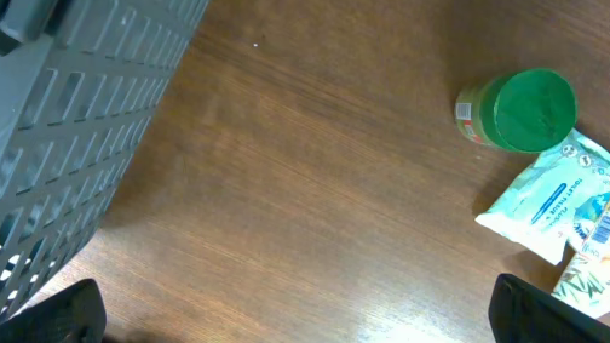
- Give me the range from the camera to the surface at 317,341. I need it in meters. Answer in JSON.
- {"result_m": 0.425}
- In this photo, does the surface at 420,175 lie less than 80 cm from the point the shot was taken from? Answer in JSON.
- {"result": true}
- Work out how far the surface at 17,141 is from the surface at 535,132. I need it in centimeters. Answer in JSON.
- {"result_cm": 33.2}
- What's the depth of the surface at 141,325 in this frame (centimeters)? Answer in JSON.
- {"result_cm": 42.0}
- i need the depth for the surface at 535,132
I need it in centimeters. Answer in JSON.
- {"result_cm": 30.6}
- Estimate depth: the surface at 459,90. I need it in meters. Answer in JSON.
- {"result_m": 0.382}
